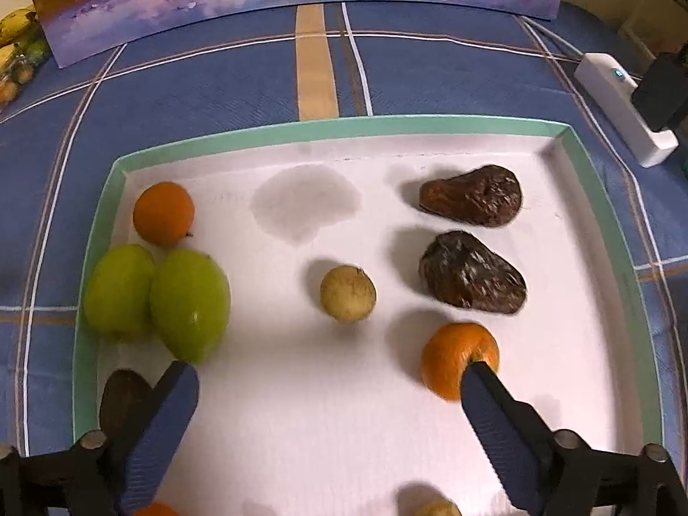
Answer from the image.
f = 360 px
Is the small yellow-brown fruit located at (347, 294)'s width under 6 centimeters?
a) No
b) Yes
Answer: b
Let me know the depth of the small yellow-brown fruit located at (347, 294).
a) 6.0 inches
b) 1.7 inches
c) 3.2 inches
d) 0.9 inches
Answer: a
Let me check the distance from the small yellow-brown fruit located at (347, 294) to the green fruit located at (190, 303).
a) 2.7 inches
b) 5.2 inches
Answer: a
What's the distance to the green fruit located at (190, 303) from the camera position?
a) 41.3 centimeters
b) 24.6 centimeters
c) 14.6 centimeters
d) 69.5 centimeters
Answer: c
